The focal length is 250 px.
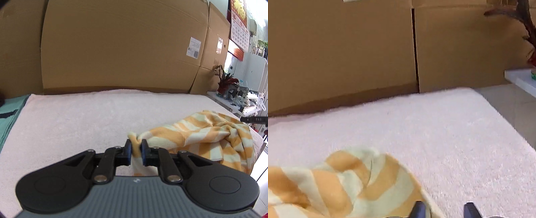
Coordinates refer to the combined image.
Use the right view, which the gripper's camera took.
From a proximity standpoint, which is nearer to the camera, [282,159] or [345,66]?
[282,159]

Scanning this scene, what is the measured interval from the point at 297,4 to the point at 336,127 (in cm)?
21.2

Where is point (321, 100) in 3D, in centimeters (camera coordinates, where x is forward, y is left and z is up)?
(43.1, 14.4, 1.8)

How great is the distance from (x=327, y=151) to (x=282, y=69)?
0.196 m

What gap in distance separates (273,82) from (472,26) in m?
0.357

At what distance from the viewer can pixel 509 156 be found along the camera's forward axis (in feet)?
0.729

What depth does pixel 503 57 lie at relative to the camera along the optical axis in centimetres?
43.1

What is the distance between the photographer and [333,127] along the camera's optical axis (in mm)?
367

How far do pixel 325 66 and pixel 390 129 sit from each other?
171 millimetres

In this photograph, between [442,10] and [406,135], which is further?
[442,10]

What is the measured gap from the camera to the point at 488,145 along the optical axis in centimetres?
24.9

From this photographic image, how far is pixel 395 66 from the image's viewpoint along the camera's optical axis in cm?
41.8

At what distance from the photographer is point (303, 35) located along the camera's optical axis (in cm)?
37.9

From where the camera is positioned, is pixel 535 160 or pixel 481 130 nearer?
pixel 535 160

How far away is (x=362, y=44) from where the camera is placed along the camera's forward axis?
0.396 meters

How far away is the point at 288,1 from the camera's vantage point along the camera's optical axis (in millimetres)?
355

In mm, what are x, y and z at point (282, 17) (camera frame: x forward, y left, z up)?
(363, 202, 158)
